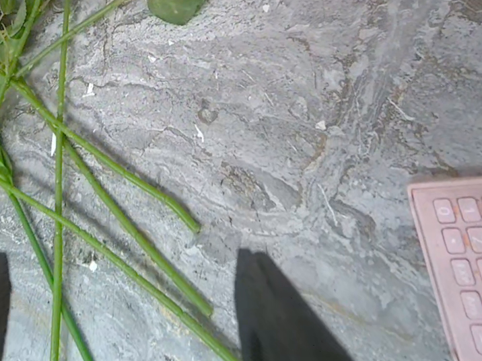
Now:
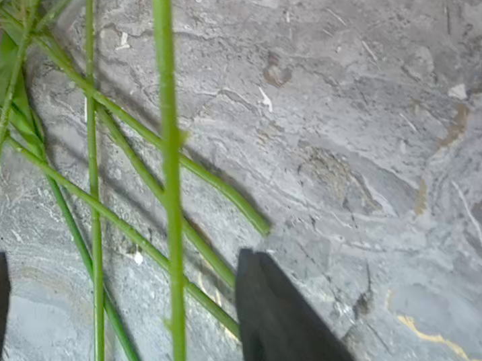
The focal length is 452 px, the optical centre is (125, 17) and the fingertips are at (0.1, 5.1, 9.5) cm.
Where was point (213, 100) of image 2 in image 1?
[160, 135]
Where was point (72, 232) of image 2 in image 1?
[34, 251]
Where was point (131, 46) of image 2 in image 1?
[96, 94]
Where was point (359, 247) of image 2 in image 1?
[261, 235]
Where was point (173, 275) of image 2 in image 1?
[127, 275]
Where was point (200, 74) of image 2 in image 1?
[151, 116]
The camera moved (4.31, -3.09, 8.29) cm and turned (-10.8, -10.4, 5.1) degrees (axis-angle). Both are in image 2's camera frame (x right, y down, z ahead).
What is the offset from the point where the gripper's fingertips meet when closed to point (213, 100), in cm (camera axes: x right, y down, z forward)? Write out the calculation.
Match in image 1: (160, 135)
Lens distortion: small, but non-square pixels can throw off triangulation
Depth by eye: about 25.7 cm
Right of the camera: about 5.0 cm
Down from the camera: about 4.4 cm
From the fingertips = (right, down, depth) - fingertips = (5.0, 4.4, 25.7) - (0.1, 5.1, 9.5) = (4.9, -0.7, 16.2) cm
Would the fingertips close on that exact spot? no
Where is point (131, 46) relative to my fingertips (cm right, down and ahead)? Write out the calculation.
Match in image 1: (96, 94)
Lens distortion: small
With the camera's turn undone = (96, 94) rotated by (10.8, 10.4, -5.1) degrees = (181, 7)
Shift in x = 181 - 131 = 50 px
Pixels from centre = 181 - 125 = 56 px
Depth = (focal length * move right - pixels from centre * move ahead) / shift = (452 * 4.31 - 56 * 8.29) / 50 = (1948.12 - 464.24) / 50 = 1483.88 / 50 = 29.7 cm
Right of the camera: about 0.4 cm
Down from the camera: about 1.7 cm
From the fingertips = (right, down, depth) - fingertips = (0.4, 1.7, 29.7) - (0.1, 5.1, 9.5) = (0.3, -3.4, 20.2) cm
Would the fingertips close on that exact spot? no
